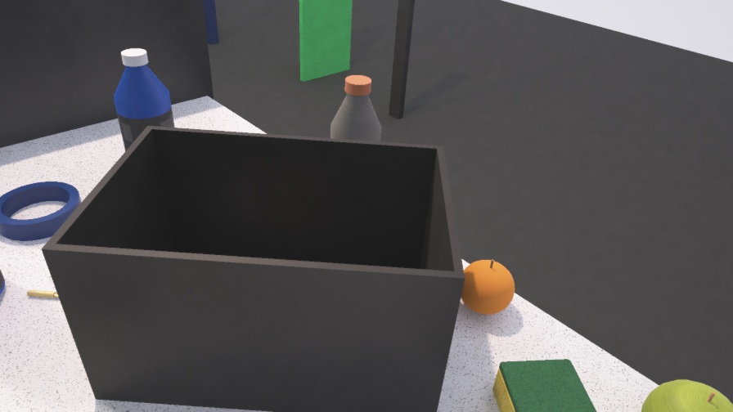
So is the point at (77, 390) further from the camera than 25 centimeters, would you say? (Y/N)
Y
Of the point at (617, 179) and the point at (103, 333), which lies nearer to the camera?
the point at (103, 333)
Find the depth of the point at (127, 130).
70.2 centimeters
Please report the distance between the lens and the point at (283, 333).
42.0 centimeters
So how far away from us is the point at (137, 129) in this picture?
69.8 centimeters
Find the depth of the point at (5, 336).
52.9 centimeters
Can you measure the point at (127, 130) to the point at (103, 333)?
35.4 centimeters
